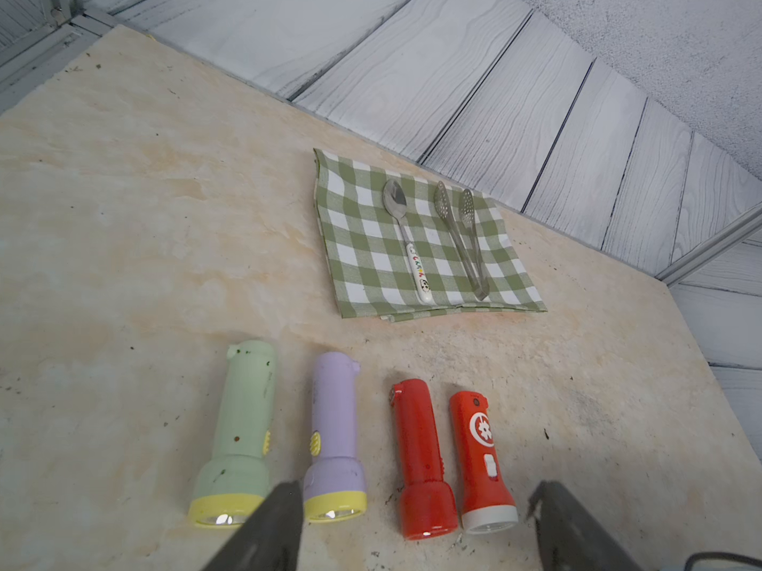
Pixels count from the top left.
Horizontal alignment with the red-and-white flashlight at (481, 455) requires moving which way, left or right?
Right

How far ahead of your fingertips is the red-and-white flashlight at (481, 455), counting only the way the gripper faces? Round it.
6 in

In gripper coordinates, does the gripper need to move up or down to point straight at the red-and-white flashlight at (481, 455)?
Down

